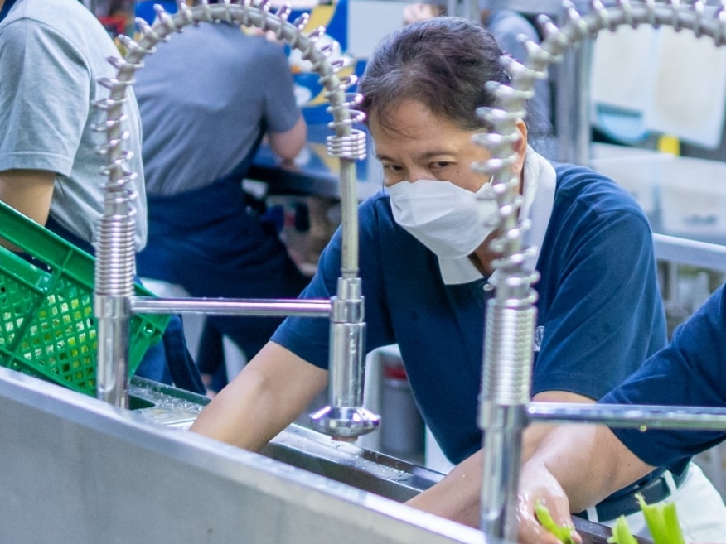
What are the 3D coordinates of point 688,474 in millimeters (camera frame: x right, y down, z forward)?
(414, 259, 2327)

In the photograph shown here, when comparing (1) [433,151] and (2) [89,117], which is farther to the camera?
(2) [89,117]

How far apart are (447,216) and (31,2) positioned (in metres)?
1.14

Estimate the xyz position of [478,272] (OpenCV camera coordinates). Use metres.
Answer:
(0.14, 0.00, 2.16)

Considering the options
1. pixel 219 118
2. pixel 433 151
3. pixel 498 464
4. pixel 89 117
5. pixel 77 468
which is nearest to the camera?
pixel 498 464

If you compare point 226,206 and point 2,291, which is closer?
point 2,291

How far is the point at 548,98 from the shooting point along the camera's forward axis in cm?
534

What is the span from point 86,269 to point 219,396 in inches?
9.8

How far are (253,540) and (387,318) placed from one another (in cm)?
84

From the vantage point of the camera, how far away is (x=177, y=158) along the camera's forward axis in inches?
196

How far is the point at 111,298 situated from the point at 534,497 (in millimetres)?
456

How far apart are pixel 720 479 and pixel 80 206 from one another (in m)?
1.91

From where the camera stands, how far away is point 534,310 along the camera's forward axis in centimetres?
132

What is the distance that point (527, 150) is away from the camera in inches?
83.2

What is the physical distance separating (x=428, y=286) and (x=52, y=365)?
49 centimetres

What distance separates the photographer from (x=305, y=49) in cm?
173

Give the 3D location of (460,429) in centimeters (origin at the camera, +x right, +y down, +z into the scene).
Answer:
(12, 20, 230)

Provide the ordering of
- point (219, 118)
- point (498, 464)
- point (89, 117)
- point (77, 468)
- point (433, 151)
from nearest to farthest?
point (498, 464) < point (77, 468) < point (433, 151) < point (89, 117) < point (219, 118)

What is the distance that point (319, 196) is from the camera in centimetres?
537

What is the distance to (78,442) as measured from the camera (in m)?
1.66

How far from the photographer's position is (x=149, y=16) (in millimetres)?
5349

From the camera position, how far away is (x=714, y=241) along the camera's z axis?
14.0 ft

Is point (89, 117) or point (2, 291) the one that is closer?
point (2, 291)
